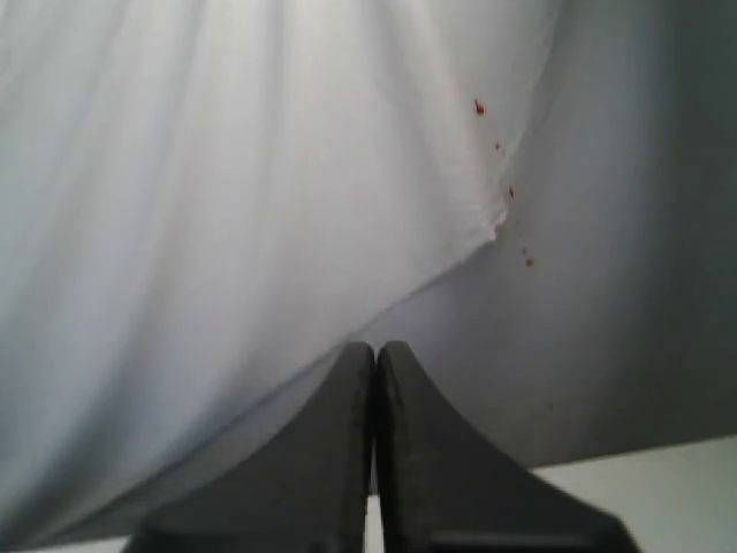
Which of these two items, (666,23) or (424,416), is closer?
(424,416)

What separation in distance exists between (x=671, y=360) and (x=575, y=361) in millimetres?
147

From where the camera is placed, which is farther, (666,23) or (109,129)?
(109,129)

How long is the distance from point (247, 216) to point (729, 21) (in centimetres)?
73.2

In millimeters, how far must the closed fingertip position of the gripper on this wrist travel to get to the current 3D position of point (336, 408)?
35

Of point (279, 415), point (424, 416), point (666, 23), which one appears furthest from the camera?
point (279, 415)

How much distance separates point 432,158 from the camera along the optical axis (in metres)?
0.835

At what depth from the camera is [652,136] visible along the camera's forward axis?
0.822 metres

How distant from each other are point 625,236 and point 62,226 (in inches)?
33.95

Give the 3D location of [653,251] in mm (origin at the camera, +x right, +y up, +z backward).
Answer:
(431, 4, -862)

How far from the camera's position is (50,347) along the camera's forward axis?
3.078ft

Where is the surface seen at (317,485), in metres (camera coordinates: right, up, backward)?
(-0.006, -0.026, -0.063)

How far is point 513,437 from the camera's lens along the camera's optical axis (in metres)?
0.959

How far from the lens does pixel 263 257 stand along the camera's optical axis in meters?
0.897

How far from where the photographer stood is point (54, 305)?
0.920 meters

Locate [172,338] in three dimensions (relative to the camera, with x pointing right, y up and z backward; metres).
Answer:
(-0.323, -0.139, -0.943)

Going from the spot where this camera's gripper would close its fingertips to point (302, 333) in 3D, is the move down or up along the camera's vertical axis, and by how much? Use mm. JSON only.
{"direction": "down", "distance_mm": 96}

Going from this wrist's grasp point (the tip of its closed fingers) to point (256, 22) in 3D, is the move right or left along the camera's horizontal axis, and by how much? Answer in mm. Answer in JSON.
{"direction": "left", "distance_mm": 157}

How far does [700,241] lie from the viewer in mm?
851

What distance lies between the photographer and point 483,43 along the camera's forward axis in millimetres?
809

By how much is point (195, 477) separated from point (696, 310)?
876mm

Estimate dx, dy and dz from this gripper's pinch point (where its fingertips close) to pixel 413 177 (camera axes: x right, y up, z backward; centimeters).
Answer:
(6.8, 14.8, -72.9)

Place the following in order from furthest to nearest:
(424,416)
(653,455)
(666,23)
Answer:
(666,23) → (653,455) → (424,416)

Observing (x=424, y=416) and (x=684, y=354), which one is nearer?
(x=424, y=416)

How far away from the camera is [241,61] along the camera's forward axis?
81.4cm

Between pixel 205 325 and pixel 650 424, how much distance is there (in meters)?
0.743

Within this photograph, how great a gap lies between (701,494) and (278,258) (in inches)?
24.41
